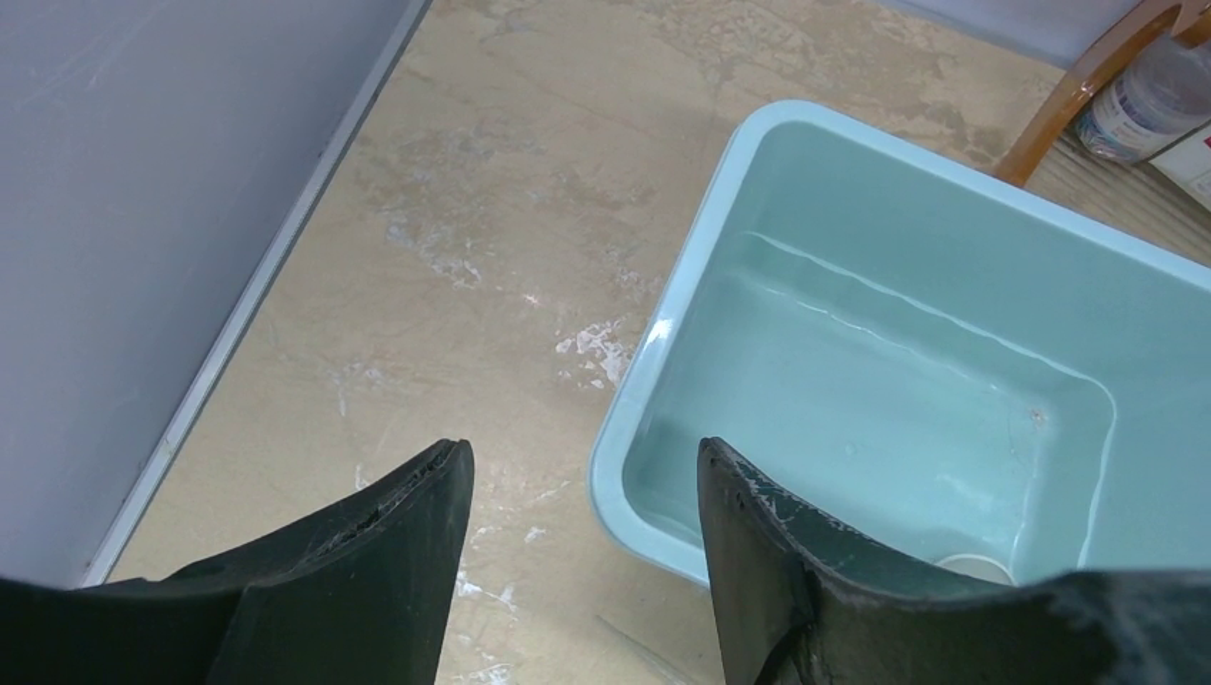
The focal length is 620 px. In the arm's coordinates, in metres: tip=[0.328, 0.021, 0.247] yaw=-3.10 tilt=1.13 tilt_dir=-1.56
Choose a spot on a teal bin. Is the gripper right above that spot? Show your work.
Teal bin: at (923, 336)
Where the gripper would land: (574, 498)
Gap right in the picture ≈ 0.220 m
Gap up in the picture ≈ 0.101 m
Picture right, in the arm's axes = (cos(yaw), sin(yaw)) = (cos(-3.10), sin(-3.10)) = (-0.999, -0.042)
Picture up, in the arm's axes = (-sin(yaw), cos(yaw)) = (0.042, -0.999)
Move = gap right × picture right + gap up × picture up = 0.220 × (-0.999, -0.042) + 0.101 × (0.042, -0.999) = (-0.216, -0.110) m
Goal = tip + move = (0.328, 0.021) + (-0.216, -0.110) = (0.112, -0.089) m
Distance to move = √((-0.216)² + (-0.110)²) = 0.242 m
Lined up (within 0.02 m)? 0.242 ≥ 0.02, so no
